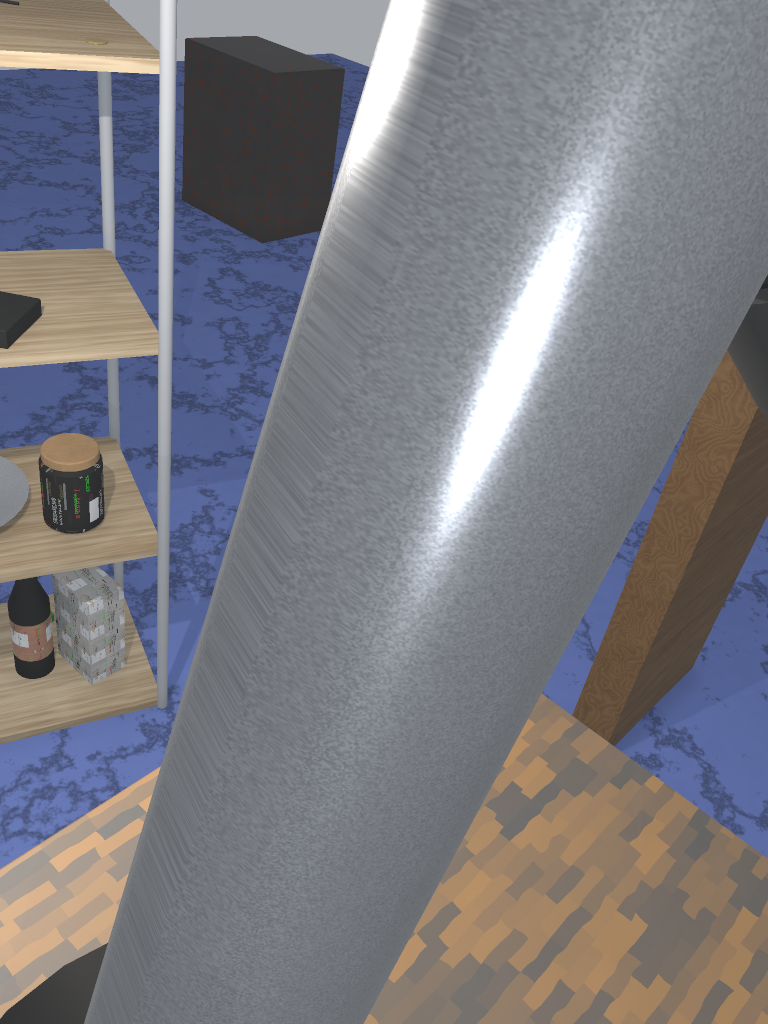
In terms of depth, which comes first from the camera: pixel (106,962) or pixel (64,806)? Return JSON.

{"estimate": "pixel (106,962)"}

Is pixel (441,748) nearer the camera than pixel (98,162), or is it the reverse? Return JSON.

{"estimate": "pixel (441,748)"}

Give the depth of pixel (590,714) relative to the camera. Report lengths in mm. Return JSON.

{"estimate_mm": 1493}

